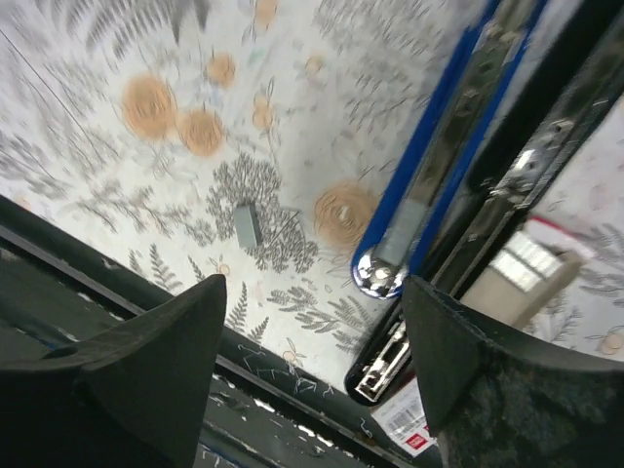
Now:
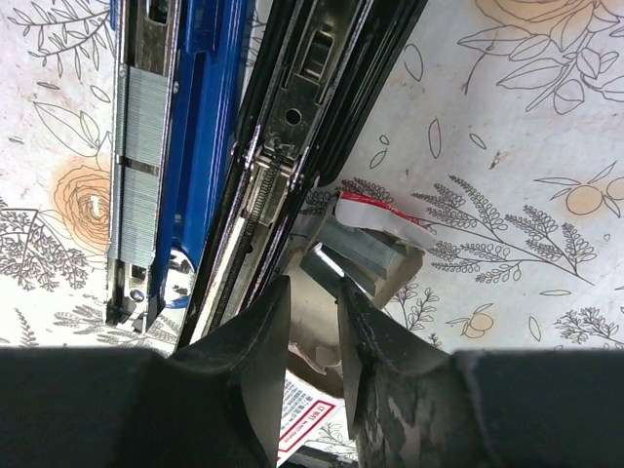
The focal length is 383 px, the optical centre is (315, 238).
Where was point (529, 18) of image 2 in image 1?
out of view
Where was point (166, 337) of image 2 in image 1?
[353, 323]
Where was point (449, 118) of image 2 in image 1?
[608, 185]
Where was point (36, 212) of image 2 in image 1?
[298, 212]
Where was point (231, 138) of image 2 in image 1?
[461, 180]
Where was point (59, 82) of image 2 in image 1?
[354, 134]
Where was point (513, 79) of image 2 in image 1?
out of view
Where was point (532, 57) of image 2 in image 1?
out of view
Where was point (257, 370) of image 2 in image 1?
on the gripper
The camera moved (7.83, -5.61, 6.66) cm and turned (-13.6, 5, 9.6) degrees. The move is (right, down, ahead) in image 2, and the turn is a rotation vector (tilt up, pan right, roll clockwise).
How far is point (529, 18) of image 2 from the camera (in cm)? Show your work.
Same point in image 1: out of view, so can't triangulate
Depth by eye ~ 10.5 cm
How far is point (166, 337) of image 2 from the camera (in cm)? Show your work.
Same point in image 1: (353, 323)
Lens distortion: small
With the camera's turn undone = (353, 323) rotated by (13.6, -5, -9.6) degrees = (325, 226)
Shift in x = 325 - 166 = 159 px
Pixels from centre = 325 - 315 = 10 px
Depth = (focal length * move right - pixels from centre * move ahead) / shift = (383 * 7.83 - 10 * 6.66) / 159 = (2998.89 - 66.6) / 159 = 2932.29 / 159 = 18.4 cm
